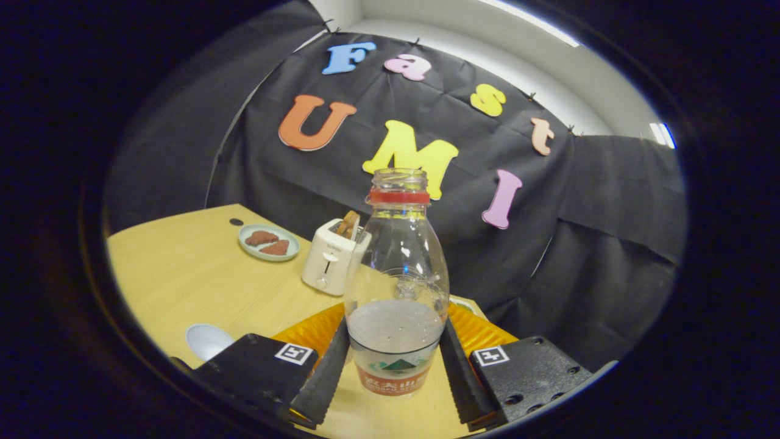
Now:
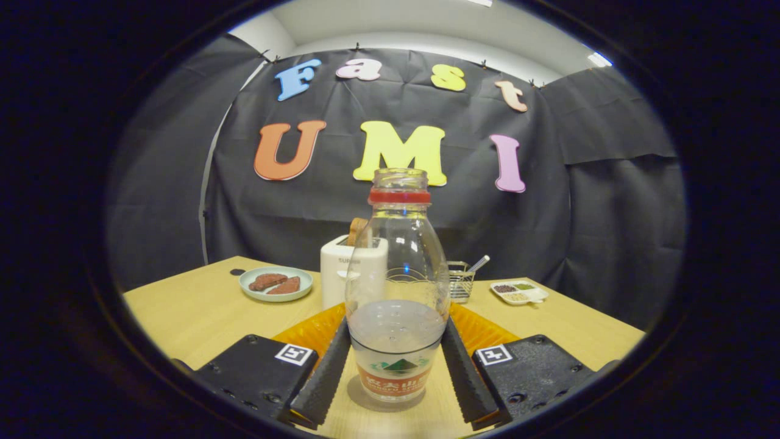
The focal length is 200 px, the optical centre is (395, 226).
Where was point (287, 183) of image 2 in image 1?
[303, 154]
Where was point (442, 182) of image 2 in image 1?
[437, 196]
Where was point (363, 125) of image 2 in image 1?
[388, 123]
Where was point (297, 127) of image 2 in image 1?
[329, 105]
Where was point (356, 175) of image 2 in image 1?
[365, 167]
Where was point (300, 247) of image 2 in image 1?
[298, 213]
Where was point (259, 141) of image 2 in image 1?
[291, 108]
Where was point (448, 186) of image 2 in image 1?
[440, 202]
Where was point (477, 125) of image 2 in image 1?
[492, 155]
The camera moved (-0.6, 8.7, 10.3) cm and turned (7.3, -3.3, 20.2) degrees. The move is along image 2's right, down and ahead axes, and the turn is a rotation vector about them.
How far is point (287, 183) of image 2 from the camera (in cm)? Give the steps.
In image 1: (303, 154)
Lens distortion: too large to triangulate
Depth ≈ 65.6 cm
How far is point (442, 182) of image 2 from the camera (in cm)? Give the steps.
In image 1: (437, 196)
Lens distortion: too large to triangulate
Depth ≈ 68.9 cm
